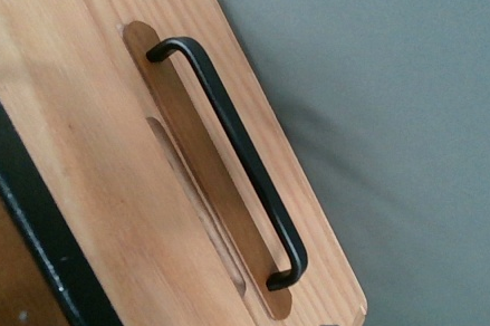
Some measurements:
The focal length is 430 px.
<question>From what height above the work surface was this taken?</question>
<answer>The camera is at 346 millimeters.</answer>
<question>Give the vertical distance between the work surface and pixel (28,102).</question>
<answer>It's 235 millimeters up.</answer>
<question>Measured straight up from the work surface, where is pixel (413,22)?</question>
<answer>Its height is 0 millimeters.</answer>
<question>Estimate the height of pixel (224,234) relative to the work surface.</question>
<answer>Its height is 153 millimeters.</answer>
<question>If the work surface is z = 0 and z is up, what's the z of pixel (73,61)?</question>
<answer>Its height is 201 millimeters.</answer>
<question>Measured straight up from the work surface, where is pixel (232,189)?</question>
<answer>It's 125 millimeters up.</answer>
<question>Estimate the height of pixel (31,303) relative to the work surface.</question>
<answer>It's 279 millimeters up.</answer>
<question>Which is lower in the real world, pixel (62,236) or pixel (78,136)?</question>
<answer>It's pixel (78,136).</answer>
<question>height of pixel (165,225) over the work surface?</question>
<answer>Its height is 197 millimeters.</answer>
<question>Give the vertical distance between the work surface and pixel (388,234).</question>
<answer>It's 0 millimeters up.</answer>
